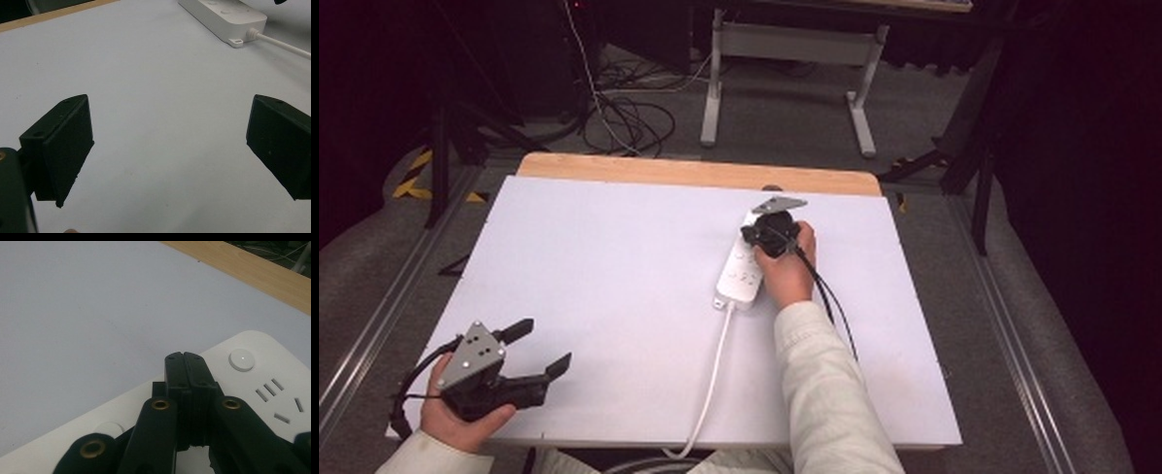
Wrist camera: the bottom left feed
The distance from the camera to the round button at (242, 360) is 4.7 inches.
The depth of the spot at (305, 428) is 4.0 inches.
Between the power strip at (263, 387) and the spot at (232, 266), the one closer to the camera is the power strip at (263, 387).
